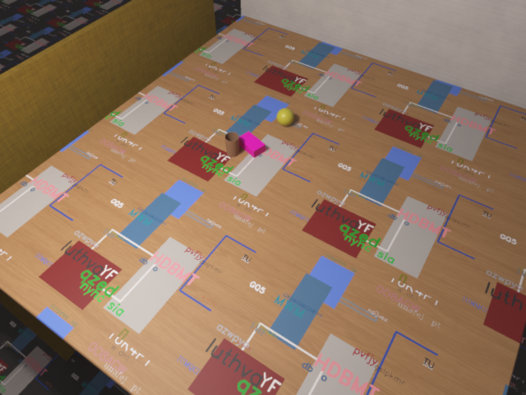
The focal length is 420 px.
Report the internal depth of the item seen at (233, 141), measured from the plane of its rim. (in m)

0.05

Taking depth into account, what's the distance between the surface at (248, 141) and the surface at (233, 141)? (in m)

0.05

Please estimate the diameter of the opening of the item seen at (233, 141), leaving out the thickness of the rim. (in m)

0.03

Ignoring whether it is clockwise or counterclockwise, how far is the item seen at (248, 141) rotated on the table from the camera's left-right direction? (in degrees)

49

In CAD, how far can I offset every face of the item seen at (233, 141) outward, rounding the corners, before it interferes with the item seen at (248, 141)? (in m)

0.01

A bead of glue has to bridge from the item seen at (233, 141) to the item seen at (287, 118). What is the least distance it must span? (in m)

0.13

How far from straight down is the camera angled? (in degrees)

39

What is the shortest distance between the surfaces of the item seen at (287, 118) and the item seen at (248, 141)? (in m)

0.08

